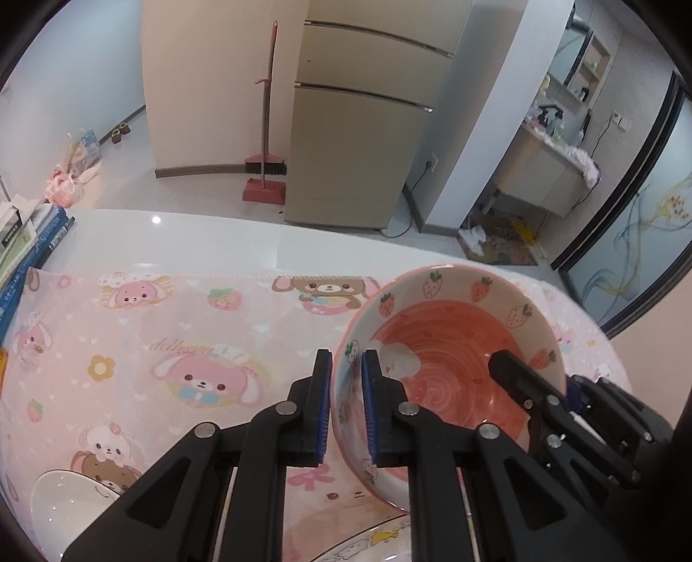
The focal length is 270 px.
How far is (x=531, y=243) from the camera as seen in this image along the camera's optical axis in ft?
5.740

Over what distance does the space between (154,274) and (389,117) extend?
93.6 cm

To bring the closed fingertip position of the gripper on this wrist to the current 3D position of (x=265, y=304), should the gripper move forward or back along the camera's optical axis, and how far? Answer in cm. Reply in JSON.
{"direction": "forward", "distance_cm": 8.4}

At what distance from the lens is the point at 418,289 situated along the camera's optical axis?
13.2 cm

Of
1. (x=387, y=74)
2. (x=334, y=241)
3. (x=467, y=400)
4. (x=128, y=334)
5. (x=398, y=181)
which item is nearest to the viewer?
(x=467, y=400)

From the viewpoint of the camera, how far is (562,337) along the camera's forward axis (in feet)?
0.872

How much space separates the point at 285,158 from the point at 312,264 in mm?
1152

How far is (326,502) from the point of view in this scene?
5.29 inches

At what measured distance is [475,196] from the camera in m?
1.261

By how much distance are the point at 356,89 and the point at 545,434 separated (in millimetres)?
995

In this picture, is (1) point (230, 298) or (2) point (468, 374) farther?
(1) point (230, 298)

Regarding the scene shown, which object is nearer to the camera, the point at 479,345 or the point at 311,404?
the point at 311,404

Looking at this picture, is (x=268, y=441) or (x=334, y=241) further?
(x=334, y=241)

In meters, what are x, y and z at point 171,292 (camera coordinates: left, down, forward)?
(0.153, 0.004, 0.200)

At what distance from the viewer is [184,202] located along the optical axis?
124.1 centimetres

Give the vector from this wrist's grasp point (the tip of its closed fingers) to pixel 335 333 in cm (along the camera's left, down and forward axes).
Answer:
(0.7, 0.2, 8.2)

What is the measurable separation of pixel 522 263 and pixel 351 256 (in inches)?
70.10

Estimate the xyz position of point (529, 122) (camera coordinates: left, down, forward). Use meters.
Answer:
(-0.938, -0.842, 0.901)

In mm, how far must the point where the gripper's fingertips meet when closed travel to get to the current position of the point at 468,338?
75

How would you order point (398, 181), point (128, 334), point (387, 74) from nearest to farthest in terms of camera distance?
point (128, 334) < point (387, 74) < point (398, 181)

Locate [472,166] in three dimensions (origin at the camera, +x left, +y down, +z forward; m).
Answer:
(-0.624, -0.595, 1.091)

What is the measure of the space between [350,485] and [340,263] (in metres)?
0.195

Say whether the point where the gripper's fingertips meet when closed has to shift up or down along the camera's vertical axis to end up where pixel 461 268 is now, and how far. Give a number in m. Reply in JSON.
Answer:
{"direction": "up", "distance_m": 0.045}

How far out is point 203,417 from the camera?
5.96 inches

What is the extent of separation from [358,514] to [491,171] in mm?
1438

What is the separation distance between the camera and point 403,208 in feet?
5.091

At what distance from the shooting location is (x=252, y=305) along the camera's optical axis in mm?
211
